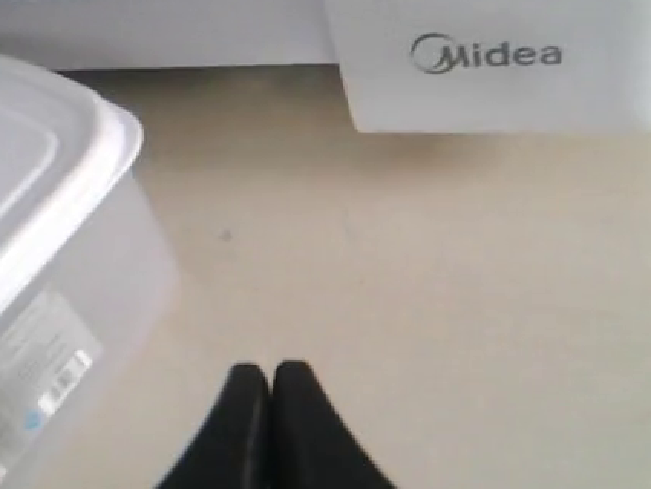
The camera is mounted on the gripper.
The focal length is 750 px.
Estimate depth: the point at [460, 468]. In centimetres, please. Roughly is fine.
17 centimetres.
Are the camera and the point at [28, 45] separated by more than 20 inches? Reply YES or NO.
NO
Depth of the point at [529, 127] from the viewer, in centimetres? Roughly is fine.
I'd say 20 centimetres.
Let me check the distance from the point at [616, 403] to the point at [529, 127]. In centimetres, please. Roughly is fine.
Somewhere around 7 centimetres.
